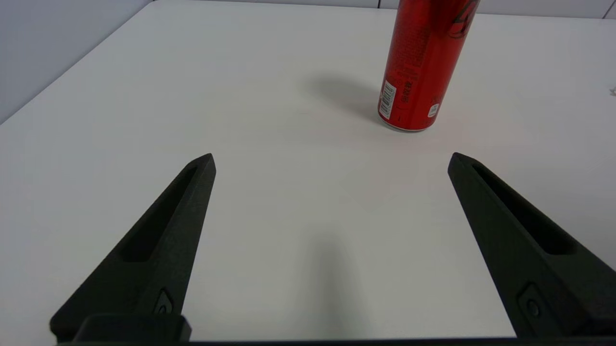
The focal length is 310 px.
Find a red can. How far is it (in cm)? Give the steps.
Location: (426, 62)
Endpoints: (390, 48), (454, 69)
Apparent span = √((454 - 390)² + (69 - 48)²) = 67 px
Physical span ≈ 5.5 cm
Depth = focal length · physical span / apparent span = 310 · 5.5 / 67 = 25.4 cm
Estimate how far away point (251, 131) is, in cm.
28.4
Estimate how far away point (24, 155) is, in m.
0.249
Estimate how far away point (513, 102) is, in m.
0.342
